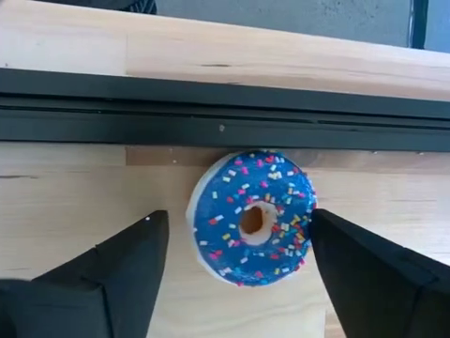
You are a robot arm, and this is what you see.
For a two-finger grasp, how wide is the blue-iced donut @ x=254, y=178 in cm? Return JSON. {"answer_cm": 4.1}
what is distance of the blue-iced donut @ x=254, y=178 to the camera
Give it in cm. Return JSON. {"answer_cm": 10.0}
